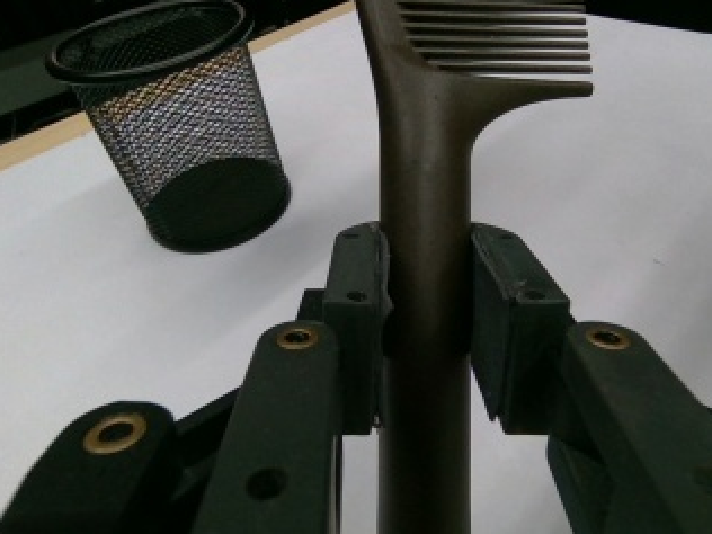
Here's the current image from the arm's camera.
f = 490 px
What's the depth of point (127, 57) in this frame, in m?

0.253 m

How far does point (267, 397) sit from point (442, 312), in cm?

3.8 cm

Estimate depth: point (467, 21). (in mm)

90 mm

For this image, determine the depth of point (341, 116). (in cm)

35.2 cm

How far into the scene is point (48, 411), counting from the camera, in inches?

8.2 in

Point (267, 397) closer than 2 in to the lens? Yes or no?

No

